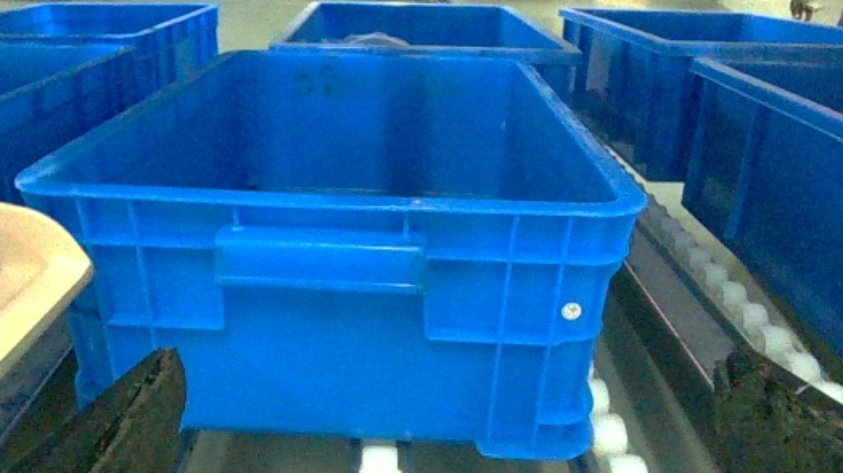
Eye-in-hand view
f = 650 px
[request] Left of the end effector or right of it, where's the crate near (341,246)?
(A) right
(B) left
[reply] (B) left
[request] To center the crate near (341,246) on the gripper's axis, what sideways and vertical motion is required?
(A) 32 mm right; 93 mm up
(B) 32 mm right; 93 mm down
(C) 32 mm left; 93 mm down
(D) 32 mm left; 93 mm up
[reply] (C) 32 mm left; 93 mm down
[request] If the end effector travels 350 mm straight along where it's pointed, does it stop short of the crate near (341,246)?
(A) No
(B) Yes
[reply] (A) No
